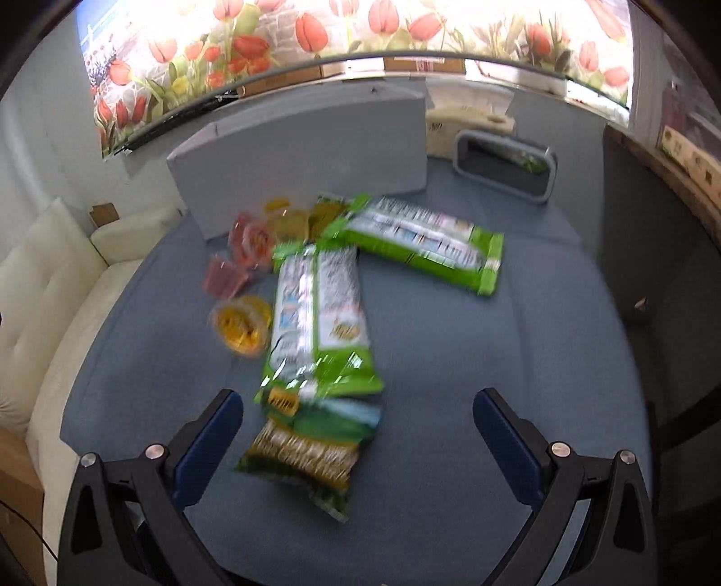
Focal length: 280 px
How far does the small green packet at x=311, y=446 lie from the point of view of this shot? Use a full sentence.
The distance from the camera to the small green packet at x=311, y=446 comes out to 127 mm.

How far away from the viewer does pixel x=301, y=323 sit? Use a full sentence.
In this image, the depth of pixel x=301, y=323 is roughly 187 mm.

What is the distance between the camera and pixel x=265, y=291? Use a full sentence.
Pixel x=265, y=291 lies at roughly 234 mm from the camera.

Kindly provide the distance between pixel x=235, y=334 and the small green packet at x=311, y=446. Use a full sentence.
The actual distance between pixel x=235, y=334 and the small green packet at x=311, y=446 is close to 101 mm.

whether pixel x=235, y=334 is farther from the viewer than pixel x=309, y=412
Yes.

From this vantage point, how far off is pixel x=143, y=272? Use a full sentence.
In this image, the depth of pixel x=143, y=272 is roughly 295 mm.

Report the point-to-point distance between pixel x=143, y=272 and pixel x=265, y=291. Use a full sentence.
As the crow flies, pixel x=143, y=272 to pixel x=265, y=291 is 222 mm.

What's the distance to pixel x=139, y=198 from the camera position? Use a full sentence.
The range from the camera to pixel x=139, y=198 is 720 mm.

